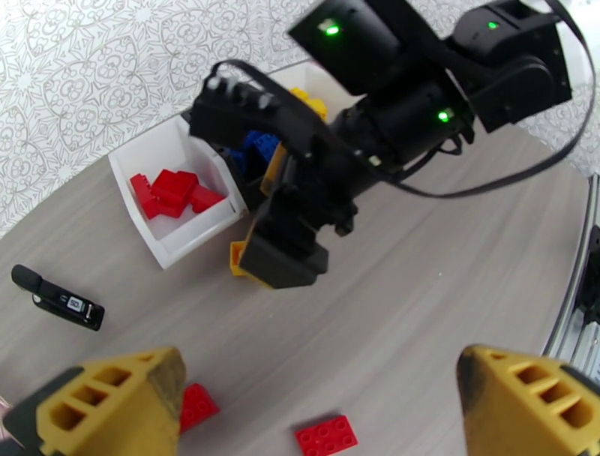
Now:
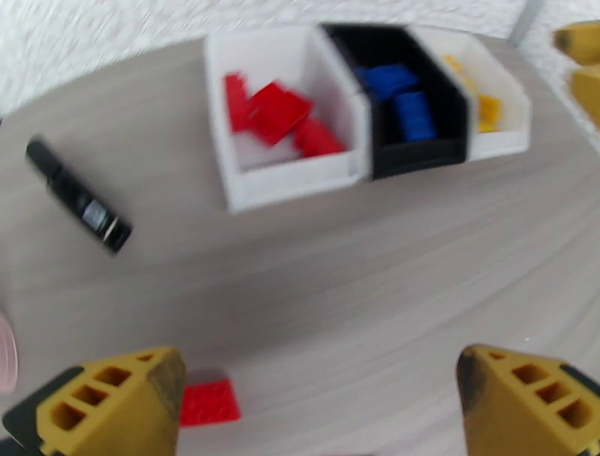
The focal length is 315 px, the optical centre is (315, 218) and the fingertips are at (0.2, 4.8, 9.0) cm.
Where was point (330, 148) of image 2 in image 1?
[214, 200]
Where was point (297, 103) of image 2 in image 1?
[184, 179]
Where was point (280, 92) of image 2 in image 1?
[171, 175]
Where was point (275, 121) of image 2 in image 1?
[173, 197]
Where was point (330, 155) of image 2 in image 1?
[215, 204]
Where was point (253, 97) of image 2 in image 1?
[152, 187]
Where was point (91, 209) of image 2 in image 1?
[71, 301]
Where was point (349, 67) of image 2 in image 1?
[202, 138]
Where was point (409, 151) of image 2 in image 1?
[268, 178]
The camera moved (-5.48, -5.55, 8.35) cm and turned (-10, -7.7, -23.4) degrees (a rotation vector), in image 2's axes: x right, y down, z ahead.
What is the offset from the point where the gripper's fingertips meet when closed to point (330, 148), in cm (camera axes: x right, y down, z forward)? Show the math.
Match in image 1: (214, 200)
Lens distortion: too large to triangulate
Depth ≈ 27.3 cm
Right of the camera = (x - centre x) · depth / focal length = (330 - 315) · 27.3 / 315 = 1.3 cm
Down from the camera = (y - centre y) · depth / focal length = (148 - 218) · 27.3 / 315 = -6.1 cm
Offset = (right, down, depth) - fingertips = (1.3, -6.1, 27.3) - (0.2, 4.8, 9.0) = (1.1, -10.9, 18.3) cm
Between the fingers? no
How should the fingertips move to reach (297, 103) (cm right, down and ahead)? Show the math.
Match in image 1: (184, 179)
Lens distortion: too large to triangulate
Depth ≈ 28.3 cm
Right of the camera ≈ -1.7 cm
Down from the camera ≈ -10.8 cm
Offset = (right, down, depth) - fingertips = (-1.7, -10.8, 28.3) - (0.2, 4.8, 9.0) = (-1.9, -15.6, 19.3) cm
Between the fingers? no
